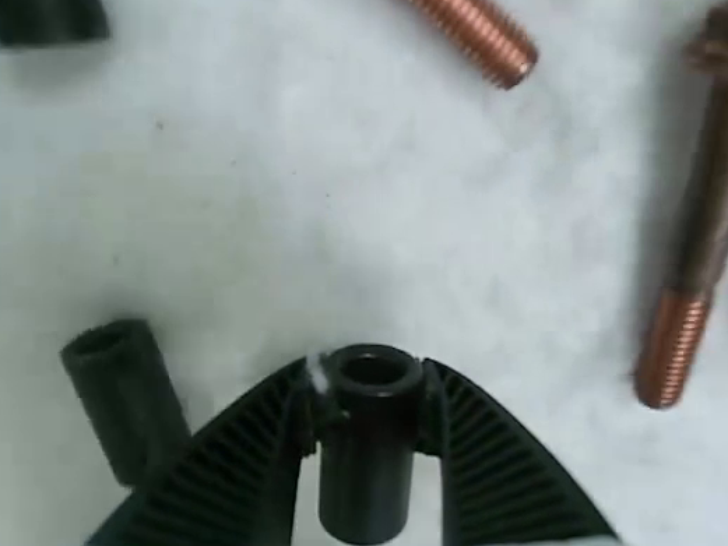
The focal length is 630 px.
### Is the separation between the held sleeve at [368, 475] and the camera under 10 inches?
Yes

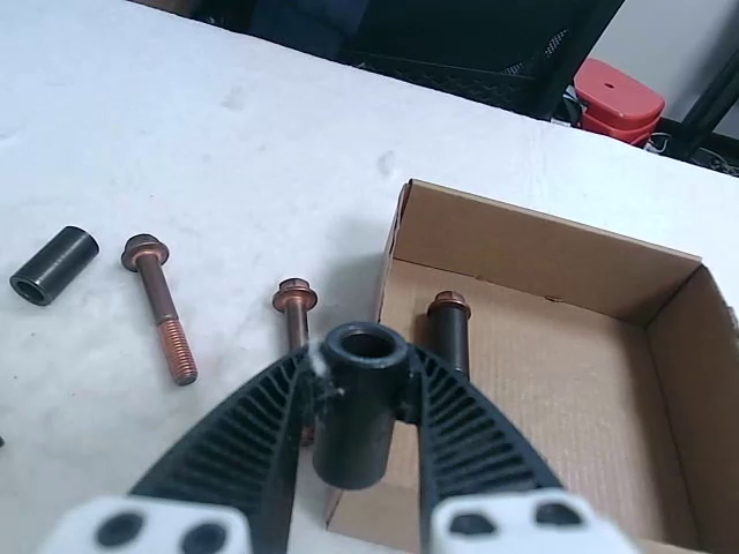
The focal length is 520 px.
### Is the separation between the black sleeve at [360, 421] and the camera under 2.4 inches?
No

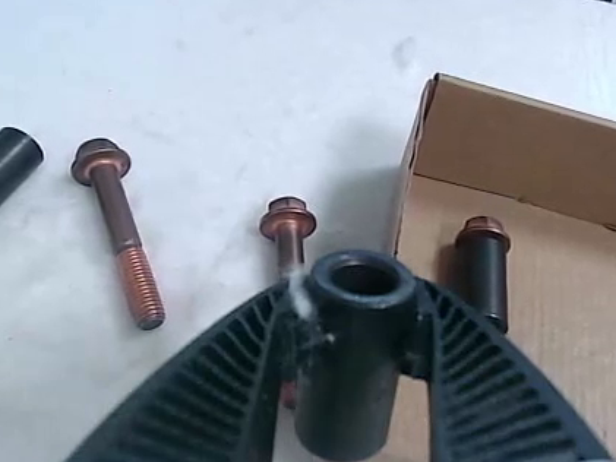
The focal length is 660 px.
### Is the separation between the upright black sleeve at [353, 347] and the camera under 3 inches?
No

